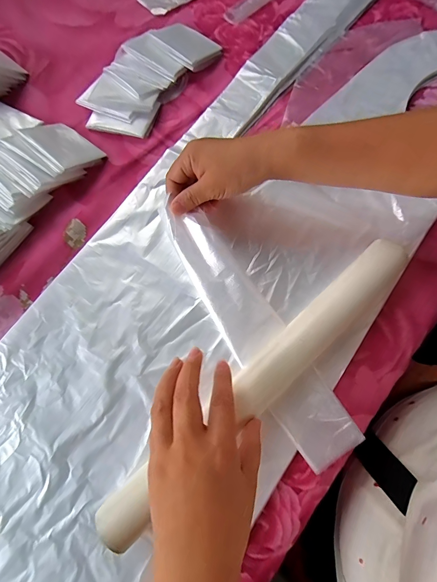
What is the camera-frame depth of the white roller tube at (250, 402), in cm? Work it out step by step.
Edges: (101, 539), (398, 246)
Real size across the view ≈ 39.6 cm
Size in pixels = √((398 - 101)² + (539 - 246)²) = 417 px
Focal length ≈ 300 px
Depth = focal length · real size / size in pixels = 300 · 39.6 / 417 = 28.5 cm
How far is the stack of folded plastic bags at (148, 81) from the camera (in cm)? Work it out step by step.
Edges: (189, 27), (95, 130)
Real size across the view ≈ 18.9 cm
Size in pixels = √((189 - 95)² + (130 - 27)²) = 139 px
Depth = focal length · real size / size in pixels = 300 · 18.9 / 139 = 40.8 cm
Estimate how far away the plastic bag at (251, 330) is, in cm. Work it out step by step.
Edges: (165, 208), (340, 457)
Real size across the view ≈ 30.3 cm
Size in pixels = √((340 - 165)² + (457 - 208)²) = 304 px
Depth = focal length · real size / size in pixels = 300 · 30.3 / 304 = 29.9 cm
